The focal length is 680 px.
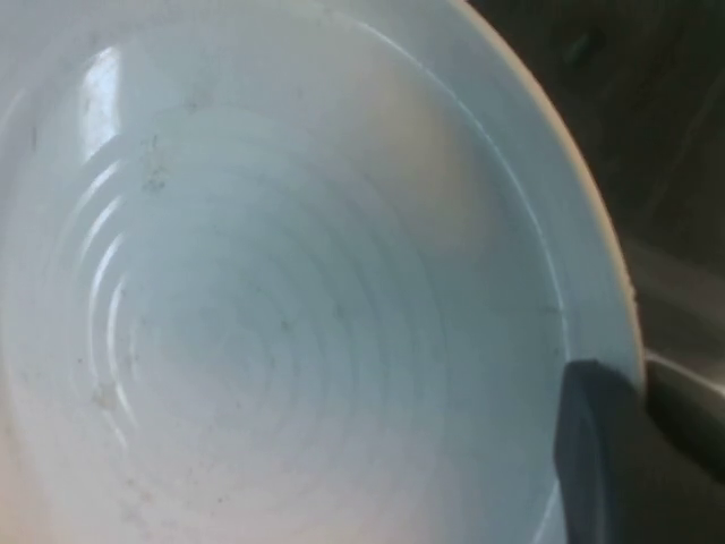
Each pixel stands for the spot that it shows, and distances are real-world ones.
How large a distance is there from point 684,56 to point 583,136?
2.68 inches

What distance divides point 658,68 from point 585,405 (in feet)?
1.089

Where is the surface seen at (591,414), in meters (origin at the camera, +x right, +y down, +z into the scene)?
(0.034, 0.019, 0.098)

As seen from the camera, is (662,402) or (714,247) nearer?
(662,402)

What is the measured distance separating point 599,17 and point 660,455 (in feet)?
1.200

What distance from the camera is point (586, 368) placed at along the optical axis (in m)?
0.112

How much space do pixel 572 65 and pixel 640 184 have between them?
83 millimetres

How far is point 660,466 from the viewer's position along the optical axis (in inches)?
3.14

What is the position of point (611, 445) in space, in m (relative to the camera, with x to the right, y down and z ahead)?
(0.032, 0.021, 0.086)

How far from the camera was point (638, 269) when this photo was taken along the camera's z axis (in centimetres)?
34.1

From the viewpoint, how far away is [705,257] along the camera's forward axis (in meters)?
0.333

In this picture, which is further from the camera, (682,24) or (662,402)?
(682,24)

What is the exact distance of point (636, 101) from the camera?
376 mm

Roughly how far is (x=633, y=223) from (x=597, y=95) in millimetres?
82

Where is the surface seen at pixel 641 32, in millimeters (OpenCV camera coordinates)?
(159, -137, 382)

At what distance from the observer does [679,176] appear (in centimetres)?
35.3

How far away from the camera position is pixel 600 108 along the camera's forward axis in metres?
0.380

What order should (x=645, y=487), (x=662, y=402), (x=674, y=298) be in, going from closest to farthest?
(x=645, y=487) < (x=662, y=402) < (x=674, y=298)

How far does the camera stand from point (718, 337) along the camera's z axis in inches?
12.59

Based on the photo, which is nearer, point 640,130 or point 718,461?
point 718,461

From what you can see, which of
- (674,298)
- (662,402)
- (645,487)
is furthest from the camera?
(674,298)

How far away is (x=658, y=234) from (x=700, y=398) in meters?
0.268

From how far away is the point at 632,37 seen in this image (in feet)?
1.258
